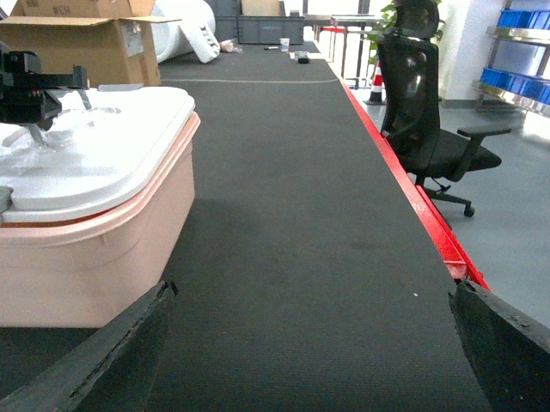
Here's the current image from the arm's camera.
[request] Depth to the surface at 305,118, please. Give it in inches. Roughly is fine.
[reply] 40 in
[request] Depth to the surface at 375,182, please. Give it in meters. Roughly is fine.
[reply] 0.67 m
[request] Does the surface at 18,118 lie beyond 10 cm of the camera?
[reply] yes
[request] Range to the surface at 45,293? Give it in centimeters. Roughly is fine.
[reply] 30 cm
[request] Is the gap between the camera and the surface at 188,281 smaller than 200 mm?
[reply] no
